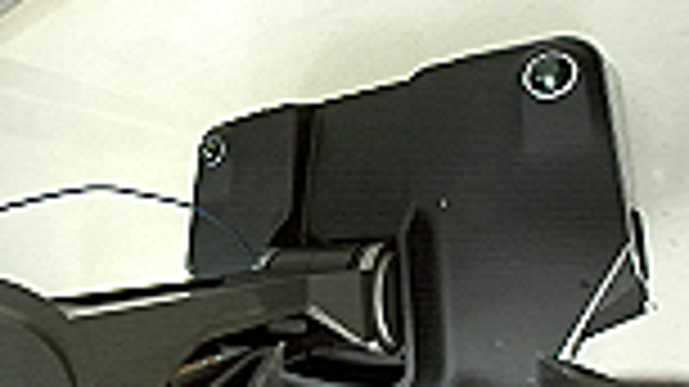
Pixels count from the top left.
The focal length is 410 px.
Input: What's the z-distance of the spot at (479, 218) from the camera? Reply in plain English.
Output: It's roughly 46.2 centimeters from the lens.
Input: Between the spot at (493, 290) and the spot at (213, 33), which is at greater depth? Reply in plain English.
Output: It's the spot at (213, 33).
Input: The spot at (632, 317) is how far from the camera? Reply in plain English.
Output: Depth: 42.1 centimeters.
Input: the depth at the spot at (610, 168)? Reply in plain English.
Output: I'd say 41.0 centimeters.
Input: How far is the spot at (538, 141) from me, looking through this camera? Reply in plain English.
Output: 44.8 centimeters.
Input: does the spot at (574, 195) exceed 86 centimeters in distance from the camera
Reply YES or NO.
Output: NO.
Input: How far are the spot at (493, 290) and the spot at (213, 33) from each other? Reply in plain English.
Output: Best guess: 105.1 centimeters.
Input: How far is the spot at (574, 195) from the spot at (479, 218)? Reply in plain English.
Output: It comes to 9.9 centimeters.
